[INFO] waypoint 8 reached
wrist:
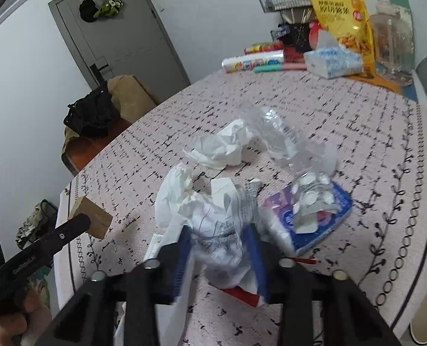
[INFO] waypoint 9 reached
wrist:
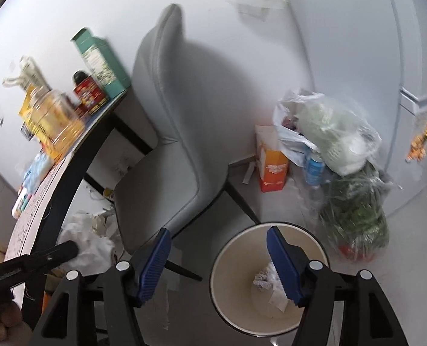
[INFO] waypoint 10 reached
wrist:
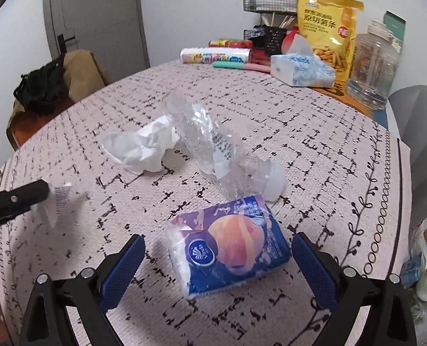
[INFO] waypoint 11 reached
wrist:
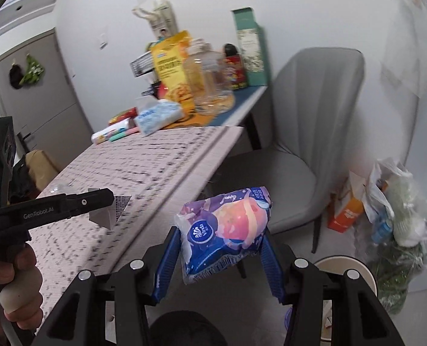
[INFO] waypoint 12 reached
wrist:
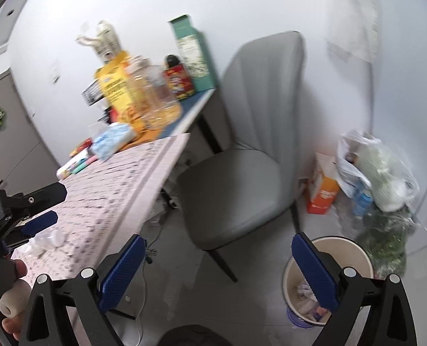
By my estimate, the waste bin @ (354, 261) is thirty-five centimetres from the camera.
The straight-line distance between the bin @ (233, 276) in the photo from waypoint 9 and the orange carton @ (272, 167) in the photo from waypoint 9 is fifty-two centimetres.
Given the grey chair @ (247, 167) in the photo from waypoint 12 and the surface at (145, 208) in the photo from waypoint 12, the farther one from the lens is the grey chair @ (247, 167) in the photo from waypoint 12.
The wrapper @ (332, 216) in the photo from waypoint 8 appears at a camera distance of twelve centimetres.
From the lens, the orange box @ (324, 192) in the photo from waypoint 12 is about seventy-nine centimetres away.
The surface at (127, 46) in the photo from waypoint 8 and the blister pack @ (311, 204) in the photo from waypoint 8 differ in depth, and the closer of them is the blister pack @ (311, 204) in the photo from waypoint 8.
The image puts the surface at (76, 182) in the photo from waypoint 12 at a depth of forty-eight centimetres.
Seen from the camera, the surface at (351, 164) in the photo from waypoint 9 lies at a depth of forty-one centimetres.
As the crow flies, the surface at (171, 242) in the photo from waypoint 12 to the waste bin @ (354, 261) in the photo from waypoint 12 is one hundred four centimetres.
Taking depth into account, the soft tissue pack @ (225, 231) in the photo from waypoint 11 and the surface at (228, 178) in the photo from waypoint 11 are sixty-five centimetres apart.
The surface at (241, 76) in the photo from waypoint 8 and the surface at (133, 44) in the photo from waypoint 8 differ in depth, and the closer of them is the surface at (241, 76) in the photo from waypoint 8.
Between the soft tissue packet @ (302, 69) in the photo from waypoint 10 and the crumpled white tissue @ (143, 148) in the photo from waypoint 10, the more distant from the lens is the soft tissue packet.
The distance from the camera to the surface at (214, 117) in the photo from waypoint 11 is fifty centimetres.
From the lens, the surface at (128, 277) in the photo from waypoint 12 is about eight centimetres away.
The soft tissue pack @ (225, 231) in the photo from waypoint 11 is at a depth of ten centimetres.
